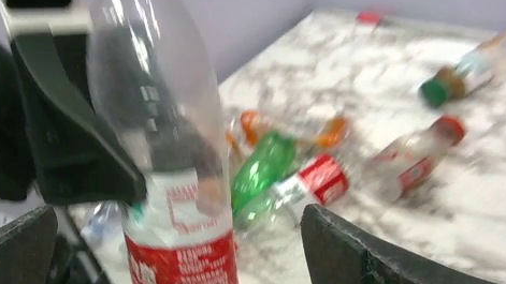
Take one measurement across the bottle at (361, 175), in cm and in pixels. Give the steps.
Actual size ~ 28.5 cm
Opposite edges: (241, 212), (448, 149)
Size in the image = sqrt((448 - 241)**2 + (212 - 149)**2) = 216 px
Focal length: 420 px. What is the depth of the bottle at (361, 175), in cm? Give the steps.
Depth = focal length * actual size / size in the image = 420 * 28.5 / 216 = 55.4 cm
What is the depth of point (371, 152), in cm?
62.3
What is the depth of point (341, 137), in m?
0.611
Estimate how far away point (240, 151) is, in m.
0.696
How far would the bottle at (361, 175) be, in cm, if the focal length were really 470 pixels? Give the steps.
Depth = focal length * actual size / size in the image = 470 * 28.5 / 216 = 62.0 cm
